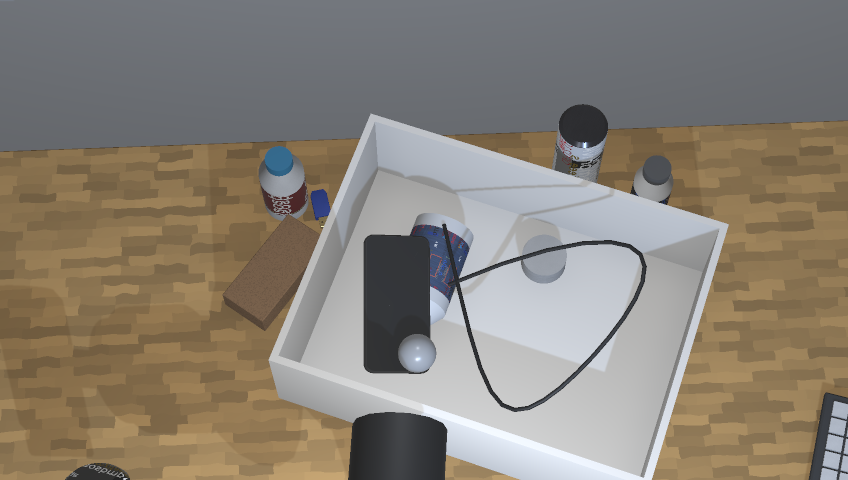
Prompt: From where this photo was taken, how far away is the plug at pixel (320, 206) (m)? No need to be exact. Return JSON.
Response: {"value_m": 1.8}

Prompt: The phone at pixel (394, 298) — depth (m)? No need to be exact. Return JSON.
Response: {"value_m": 1.7}

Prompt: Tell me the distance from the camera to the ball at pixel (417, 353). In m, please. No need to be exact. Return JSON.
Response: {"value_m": 1.6}

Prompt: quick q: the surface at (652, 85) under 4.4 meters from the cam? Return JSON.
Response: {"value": true}

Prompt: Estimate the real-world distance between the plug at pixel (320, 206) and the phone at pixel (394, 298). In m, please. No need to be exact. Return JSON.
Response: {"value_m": 0.2}

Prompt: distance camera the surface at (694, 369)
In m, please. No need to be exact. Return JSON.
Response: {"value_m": 1.7}

